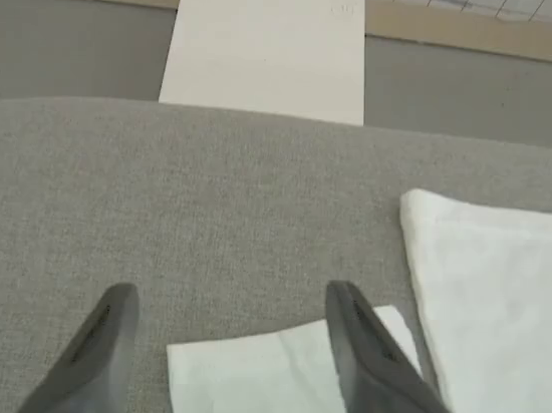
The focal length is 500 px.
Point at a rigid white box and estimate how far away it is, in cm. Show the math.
Pixel: (265, 19)
Edges: (177, 12), (366, 34)
Size in pixels = sqrt((366 - 177)**2 + (34 - 12)**2) = 190 px
Real size ~ 22.4 cm
Distance from the camera = focal length * real size / size in pixels = 500 * 22.4 / 190 = 58.9 cm
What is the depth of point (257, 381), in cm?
20.9
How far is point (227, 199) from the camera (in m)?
0.25
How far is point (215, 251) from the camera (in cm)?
23.9
